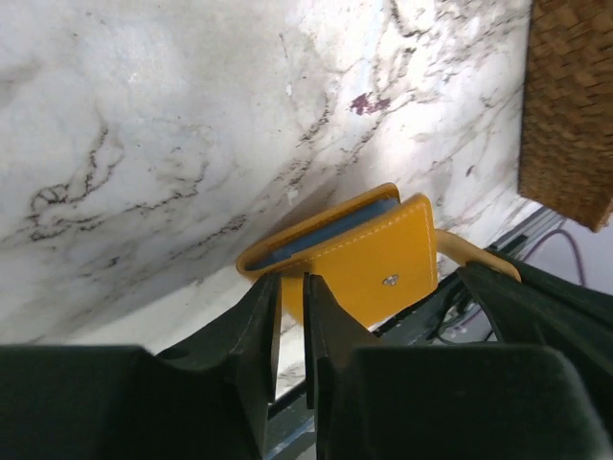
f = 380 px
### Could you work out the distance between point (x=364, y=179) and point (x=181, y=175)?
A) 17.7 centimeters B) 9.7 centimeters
B

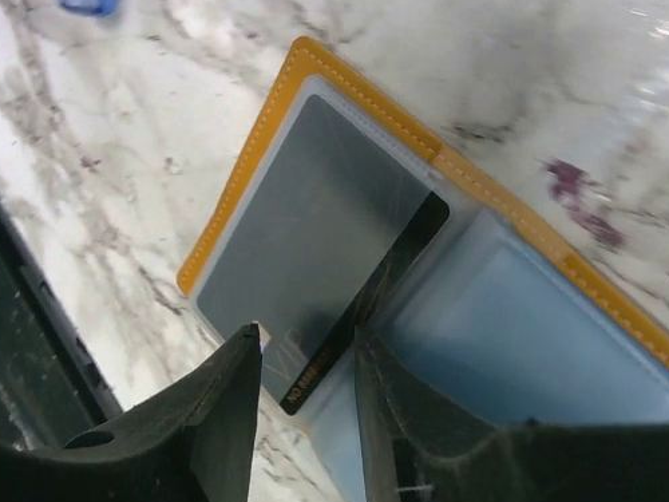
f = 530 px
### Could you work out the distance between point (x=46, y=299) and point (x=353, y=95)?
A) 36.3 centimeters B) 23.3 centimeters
B

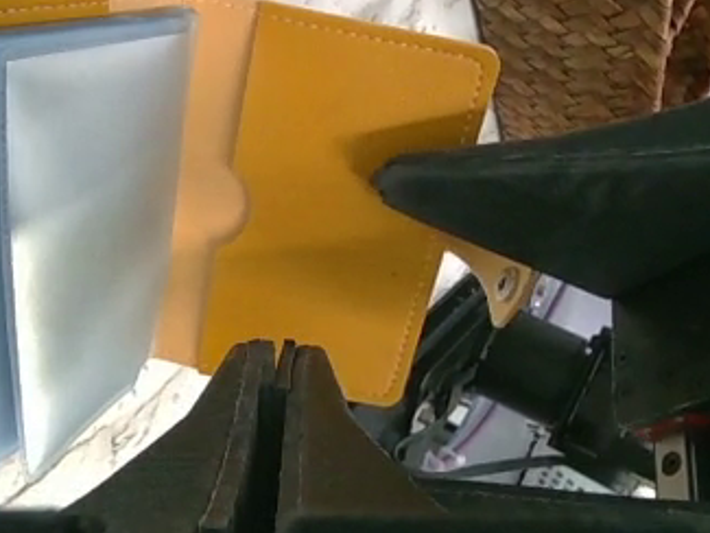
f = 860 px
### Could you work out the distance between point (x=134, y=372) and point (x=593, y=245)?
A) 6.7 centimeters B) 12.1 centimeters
B

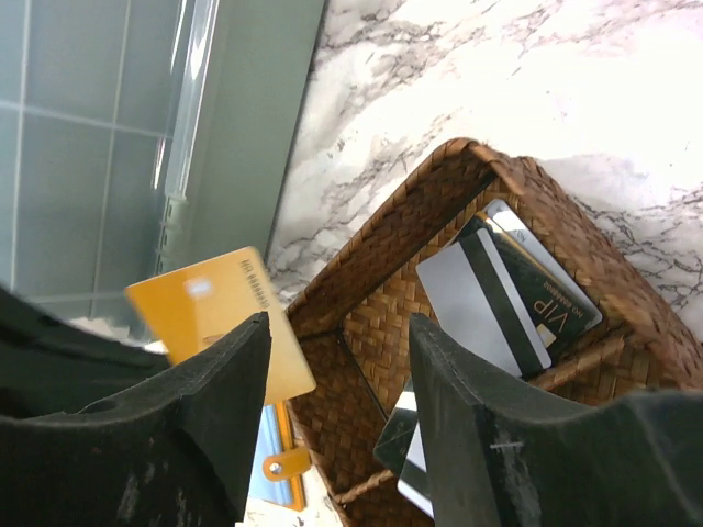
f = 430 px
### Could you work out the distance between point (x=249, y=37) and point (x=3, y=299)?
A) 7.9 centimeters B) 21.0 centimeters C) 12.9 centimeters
B

